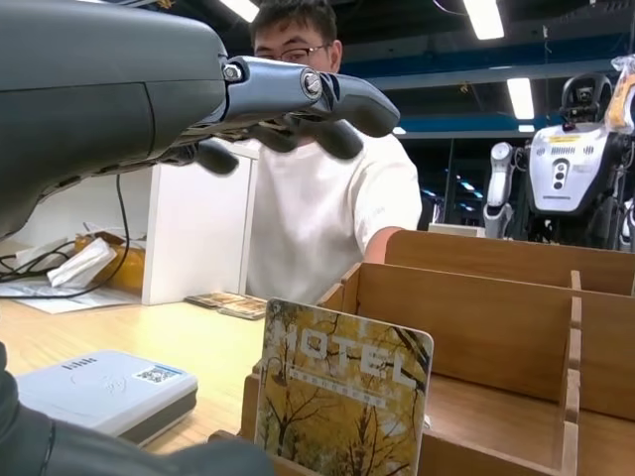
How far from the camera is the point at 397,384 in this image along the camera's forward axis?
0.115 m

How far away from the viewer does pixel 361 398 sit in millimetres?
119

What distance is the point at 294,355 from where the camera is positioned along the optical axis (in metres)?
0.128

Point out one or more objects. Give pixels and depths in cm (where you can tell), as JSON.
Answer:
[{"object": "reader", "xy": [108, 393]}, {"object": "yellow HOTEL room key card", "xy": [344, 393], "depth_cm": 12.1}]

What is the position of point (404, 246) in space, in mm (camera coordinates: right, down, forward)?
(47, 5, 242)

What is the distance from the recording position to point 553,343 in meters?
0.188

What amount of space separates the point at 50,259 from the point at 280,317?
68.3 centimetres

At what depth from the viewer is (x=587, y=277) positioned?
0.677ft

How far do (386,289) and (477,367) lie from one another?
5.4cm

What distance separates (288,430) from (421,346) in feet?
0.159

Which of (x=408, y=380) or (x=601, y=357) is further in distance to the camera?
(x=601, y=357)

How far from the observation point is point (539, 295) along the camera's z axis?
190 millimetres

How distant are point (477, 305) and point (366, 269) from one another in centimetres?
5.4

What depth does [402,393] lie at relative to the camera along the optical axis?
11.4 cm

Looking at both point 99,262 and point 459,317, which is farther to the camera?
point 99,262

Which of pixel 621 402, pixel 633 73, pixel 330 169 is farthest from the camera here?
pixel 633 73

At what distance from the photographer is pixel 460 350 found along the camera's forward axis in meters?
0.203

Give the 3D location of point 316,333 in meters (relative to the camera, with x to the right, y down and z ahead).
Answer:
(-0.001, 0.028, 0.125)
